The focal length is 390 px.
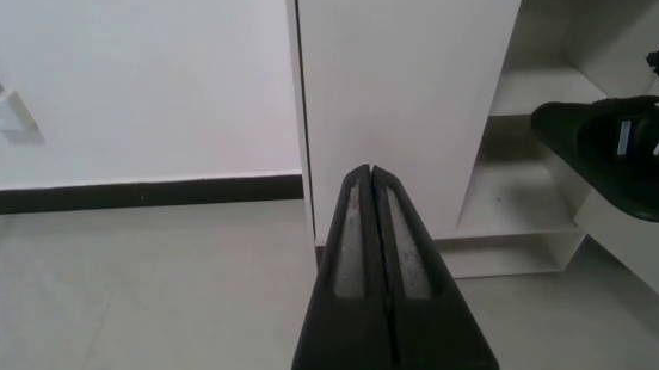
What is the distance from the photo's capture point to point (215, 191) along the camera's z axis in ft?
2.145

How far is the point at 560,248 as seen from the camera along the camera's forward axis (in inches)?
22.49

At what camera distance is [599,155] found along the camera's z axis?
0.287 meters

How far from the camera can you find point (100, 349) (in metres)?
0.503

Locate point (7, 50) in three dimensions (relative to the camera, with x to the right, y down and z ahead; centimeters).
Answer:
(-41.6, -17.3, 50.8)

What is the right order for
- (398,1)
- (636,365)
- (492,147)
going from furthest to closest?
1. (492,147)
2. (636,365)
3. (398,1)

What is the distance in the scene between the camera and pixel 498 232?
51.2cm

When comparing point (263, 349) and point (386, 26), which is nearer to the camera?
point (386, 26)

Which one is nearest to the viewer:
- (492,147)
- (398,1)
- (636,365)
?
(398,1)

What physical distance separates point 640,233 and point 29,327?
30.98 inches

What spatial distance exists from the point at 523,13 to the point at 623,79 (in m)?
0.158

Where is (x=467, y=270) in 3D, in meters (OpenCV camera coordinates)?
(0.207, 0.129, 0.575)

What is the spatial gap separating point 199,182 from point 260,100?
0.179 m

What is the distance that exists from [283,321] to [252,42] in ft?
1.237

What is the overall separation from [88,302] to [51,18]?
14.97 inches

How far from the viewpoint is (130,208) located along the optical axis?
2.191 feet

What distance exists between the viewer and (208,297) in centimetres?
55.3

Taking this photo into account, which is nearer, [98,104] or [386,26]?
[386,26]

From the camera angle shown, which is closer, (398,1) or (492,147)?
(398,1)

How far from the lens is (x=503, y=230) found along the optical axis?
1.681ft

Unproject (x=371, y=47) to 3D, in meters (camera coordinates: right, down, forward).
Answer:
(0.035, -0.116, 0.329)

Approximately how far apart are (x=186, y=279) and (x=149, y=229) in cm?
12.4

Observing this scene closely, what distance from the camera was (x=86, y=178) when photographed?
2.067ft
